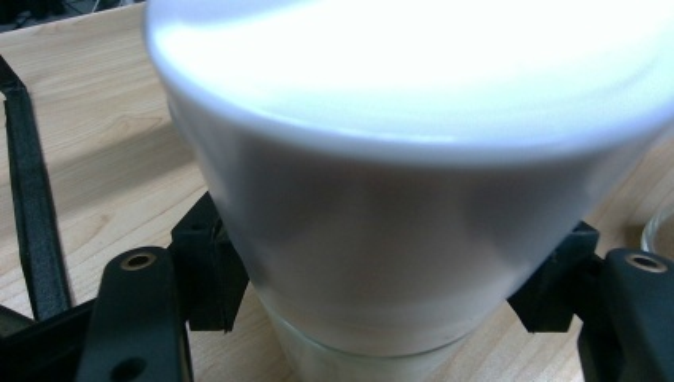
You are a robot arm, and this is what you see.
> For this image, determine the depth of point (244, 357). Answer in millimeters.
The estimated depth of point (244, 357) from the camera is 136 mm.
> Camera-wise, point (550, 288) or point (80, 124), which is closer?
When point (550, 288) and point (80, 124) are compared by distance to the camera, the closer is point (550, 288).
> Point (495, 328) is less than 80 mm from camera, true?
Nope
> In this picture, how far from the camera is point (77, 274) (millimeters)?
The depth of point (77, 274) is 155 mm.
> From the camera, how far is point (100, 150) (millimeters)?
The camera is separated from point (100, 150) by 205 mm.
> From where this photo was taken, how far away is point (132, 24) (millimeters)?
The distance between the lens and point (132, 24) is 296 mm.
